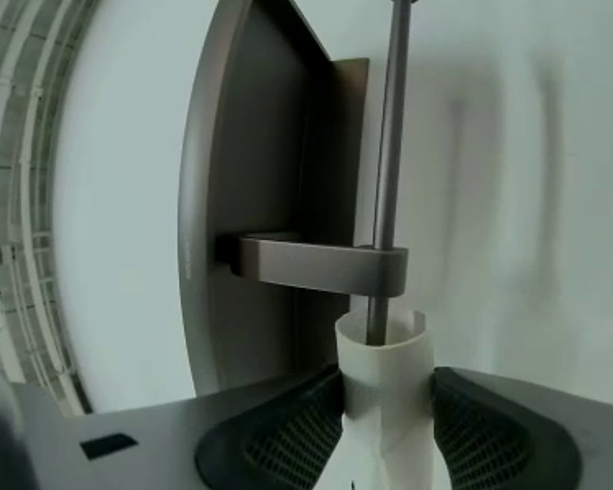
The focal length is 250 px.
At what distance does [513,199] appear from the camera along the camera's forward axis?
11.5cm

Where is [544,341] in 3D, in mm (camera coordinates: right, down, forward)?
(152, 68, 108)

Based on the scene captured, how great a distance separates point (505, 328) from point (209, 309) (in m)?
0.170

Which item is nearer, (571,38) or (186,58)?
(571,38)

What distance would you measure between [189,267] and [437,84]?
180mm

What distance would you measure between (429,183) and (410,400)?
125 mm

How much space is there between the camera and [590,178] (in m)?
0.085

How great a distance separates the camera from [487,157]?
0.122 m

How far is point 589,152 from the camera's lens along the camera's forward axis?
0.275 feet

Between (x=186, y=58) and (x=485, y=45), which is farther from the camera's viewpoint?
(x=186, y=58)

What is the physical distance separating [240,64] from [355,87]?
0.288 ft

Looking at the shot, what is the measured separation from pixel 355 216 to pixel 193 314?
4.35 inches

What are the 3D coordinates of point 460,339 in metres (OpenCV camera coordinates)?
(0.099, 0.065, 0.137)

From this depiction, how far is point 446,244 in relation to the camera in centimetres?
13.8

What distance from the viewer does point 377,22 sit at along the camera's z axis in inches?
6.10

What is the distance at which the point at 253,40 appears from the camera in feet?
0.348

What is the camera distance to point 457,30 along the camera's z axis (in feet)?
0.405

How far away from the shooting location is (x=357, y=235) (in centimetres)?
16.4

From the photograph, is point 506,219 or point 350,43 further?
point 350,43

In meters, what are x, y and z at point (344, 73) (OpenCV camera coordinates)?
(0.020, -0.125, 0.159)

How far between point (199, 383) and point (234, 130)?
136mm
